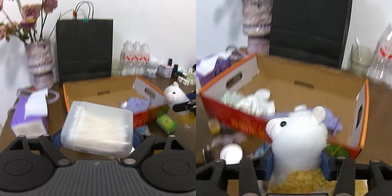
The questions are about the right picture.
So which is further, the box at (365, 113) or the spot at pixel (288, 99)?
Answer: The spot at pixel (288, 99)
Measure the straight-line distance from the black paper bag at (310, 17) to the spot at pixel (262, 171). [mm] Roughly is fine.
Answer: 471 mm
Guess how far the spot at pixel (300, 23) is from the lens. [mm] Roughly is fine.
Answer: 470 mm
Guess how far the spot at pixel (360, 23) is from the lens. [mm] Roughly is fine.
Answer: 480 mm
How far back from the lens is the black paper bag at (310, 17) (mm)? Roughly is fine.
Answer: 448 mm
quick q: the spot at pixel (239, 80) under 300 mm from the cam? True or false?
Answer: False
Find the distance between the box at (365, 113) and the spot at pixel (288, 99). [mm] Roughly is fine.
Answer: 202 mm
What's the distance from my viewpoint to the spot at pixel (248, 168) (mm)? Roughly is fine.
Answer: 77 mm
